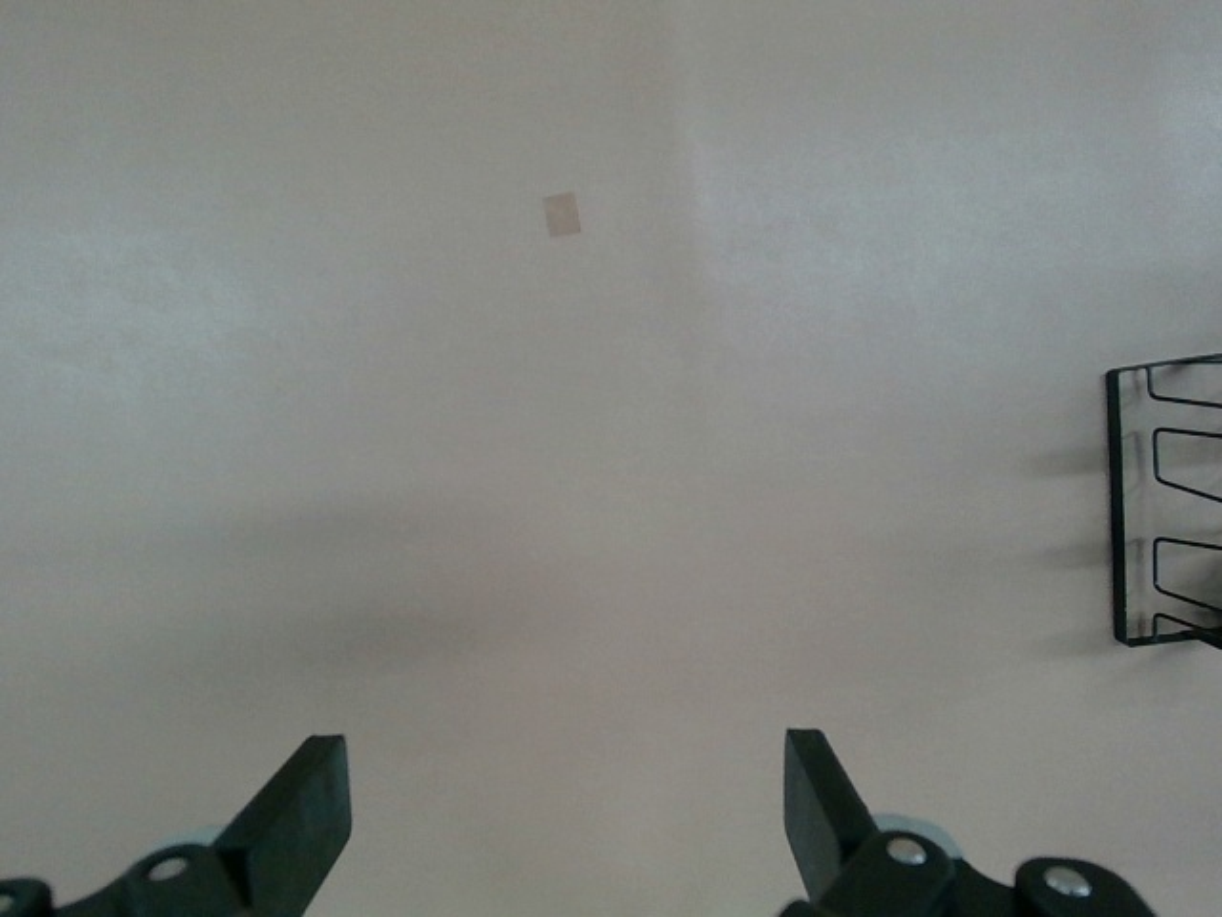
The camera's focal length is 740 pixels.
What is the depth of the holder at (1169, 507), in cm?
60.5
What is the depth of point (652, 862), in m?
0.626
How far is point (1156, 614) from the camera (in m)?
0.601
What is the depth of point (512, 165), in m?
0.543
